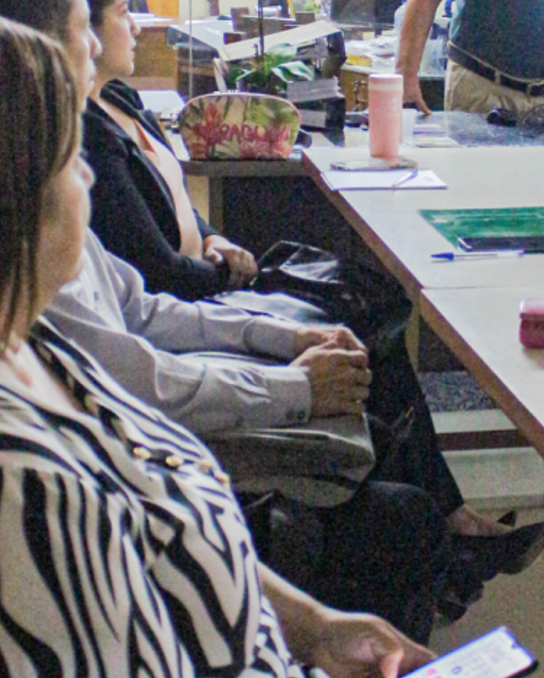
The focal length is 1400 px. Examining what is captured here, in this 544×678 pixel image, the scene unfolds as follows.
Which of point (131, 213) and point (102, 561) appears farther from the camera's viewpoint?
point (131, 213)

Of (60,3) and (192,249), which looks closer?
(60,3)

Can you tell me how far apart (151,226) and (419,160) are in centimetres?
100

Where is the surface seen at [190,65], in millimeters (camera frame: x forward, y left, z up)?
(4962, 290, 976)

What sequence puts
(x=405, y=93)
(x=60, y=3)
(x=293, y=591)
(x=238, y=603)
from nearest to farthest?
(x=238, y=603)
(x=293, y=591)
(x=60, y=3)
(x=405, y=93)

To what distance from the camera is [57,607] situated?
86 cm

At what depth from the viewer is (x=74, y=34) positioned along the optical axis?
1.93 m

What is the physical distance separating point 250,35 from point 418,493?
322 centimetres

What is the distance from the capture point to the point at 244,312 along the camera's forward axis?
2251mm

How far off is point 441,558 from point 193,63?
3320 millimetres

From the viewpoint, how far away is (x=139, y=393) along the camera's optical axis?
72.5 inches

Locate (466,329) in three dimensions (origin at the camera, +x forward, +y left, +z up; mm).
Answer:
(1791, -249, 12)

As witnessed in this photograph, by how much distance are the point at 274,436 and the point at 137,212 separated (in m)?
0.61

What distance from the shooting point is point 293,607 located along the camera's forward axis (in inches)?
53.7

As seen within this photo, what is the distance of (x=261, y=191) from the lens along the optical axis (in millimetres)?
3389

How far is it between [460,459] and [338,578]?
145 cm

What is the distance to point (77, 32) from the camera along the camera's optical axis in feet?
6.34

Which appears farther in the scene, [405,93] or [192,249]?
[405,93]

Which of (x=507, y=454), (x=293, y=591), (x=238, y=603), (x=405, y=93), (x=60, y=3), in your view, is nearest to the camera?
(x=238, y=603)

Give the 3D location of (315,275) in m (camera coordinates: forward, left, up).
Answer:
(2.49, -0.08, 0.11)

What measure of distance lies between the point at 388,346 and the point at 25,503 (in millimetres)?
1657

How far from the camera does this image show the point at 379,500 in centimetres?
192

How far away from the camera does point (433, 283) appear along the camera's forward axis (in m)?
2.03
